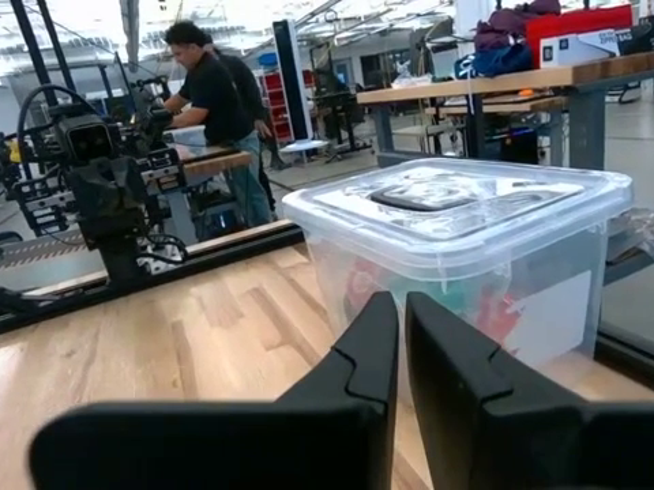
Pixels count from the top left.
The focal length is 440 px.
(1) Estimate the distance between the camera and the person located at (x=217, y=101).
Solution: 260.5 cm
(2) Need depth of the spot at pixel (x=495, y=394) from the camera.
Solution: 5.9 cm
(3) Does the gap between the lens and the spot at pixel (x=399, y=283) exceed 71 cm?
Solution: no
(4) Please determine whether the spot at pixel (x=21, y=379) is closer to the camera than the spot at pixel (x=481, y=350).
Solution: no
